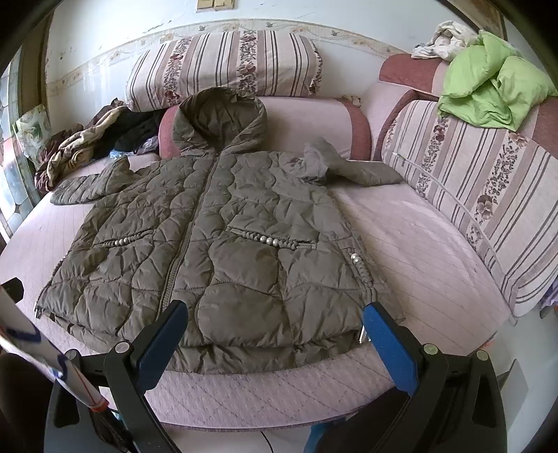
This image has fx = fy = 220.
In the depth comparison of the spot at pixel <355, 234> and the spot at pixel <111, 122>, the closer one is the spot at pixel <355, 234>.
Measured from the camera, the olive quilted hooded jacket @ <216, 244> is 286 mm away.
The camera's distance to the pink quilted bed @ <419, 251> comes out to 349 mm.
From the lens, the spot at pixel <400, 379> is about 62 mm away.
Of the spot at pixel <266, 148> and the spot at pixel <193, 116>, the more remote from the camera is the spot at pixel <266, 148>.
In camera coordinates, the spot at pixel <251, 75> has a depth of 571 mm.
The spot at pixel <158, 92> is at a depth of 558 mm.
